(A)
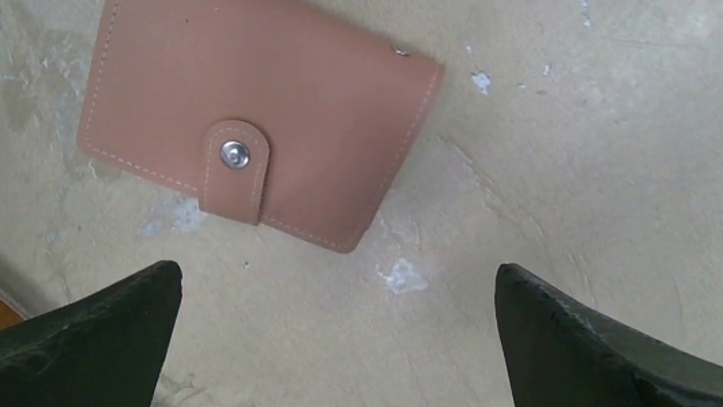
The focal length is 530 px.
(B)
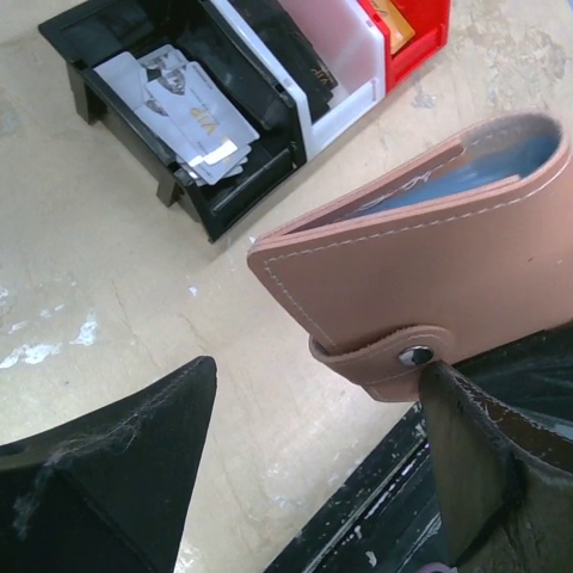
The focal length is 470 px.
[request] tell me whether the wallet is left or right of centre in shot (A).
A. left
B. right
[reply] A.
